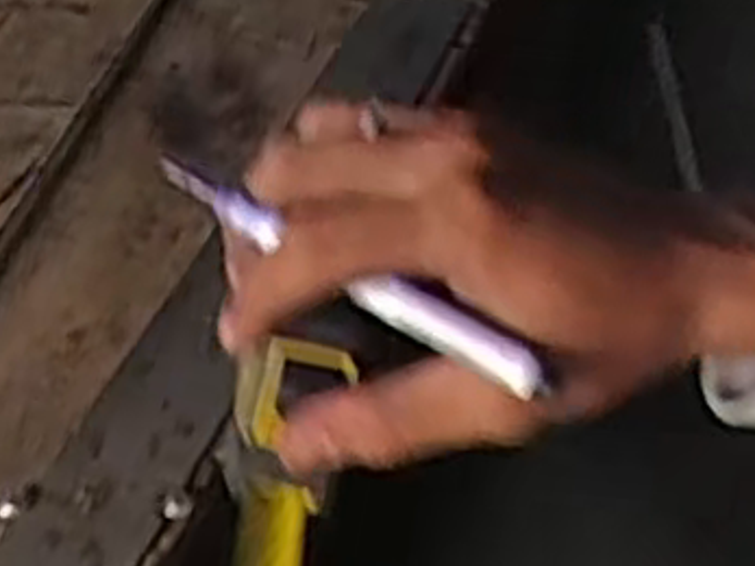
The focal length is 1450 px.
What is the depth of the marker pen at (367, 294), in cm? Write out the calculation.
Edge pixels: (165, 176), (549, 385)
Actual size parallel to the image plane ≈ 12.2 cm
Size in the image = √((549 - 165)² + (385 - 176)²) = 437 px
Distance from the camera = focal length · actual size / size in the image = 1450 · 12.2 / 437 = 40.5 cm
